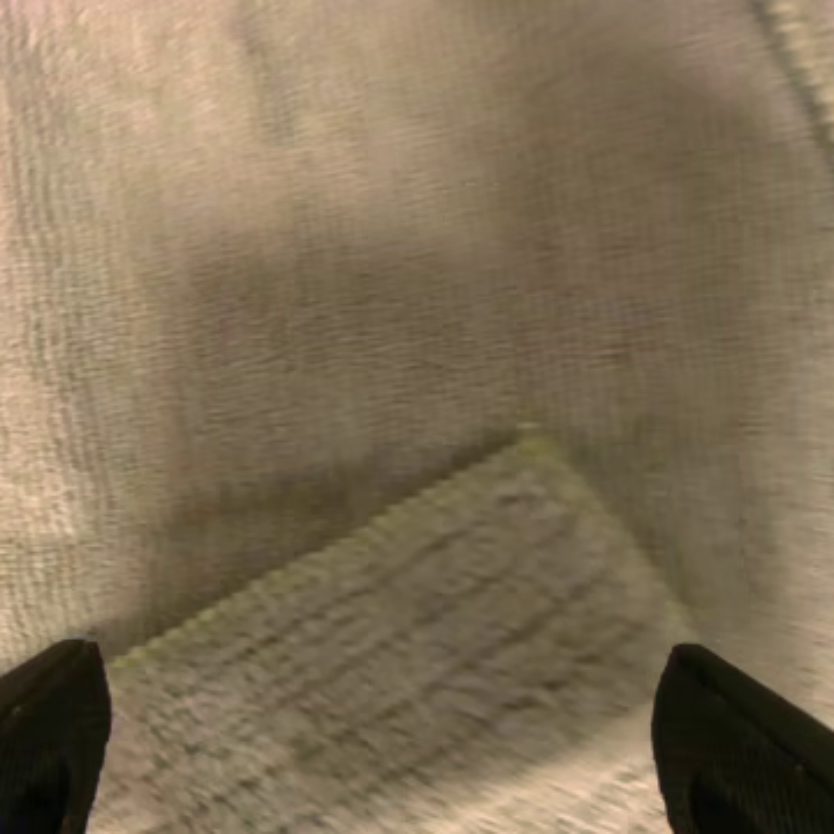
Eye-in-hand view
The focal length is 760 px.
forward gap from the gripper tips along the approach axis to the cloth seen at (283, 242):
0.05 meters
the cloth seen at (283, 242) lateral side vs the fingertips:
left
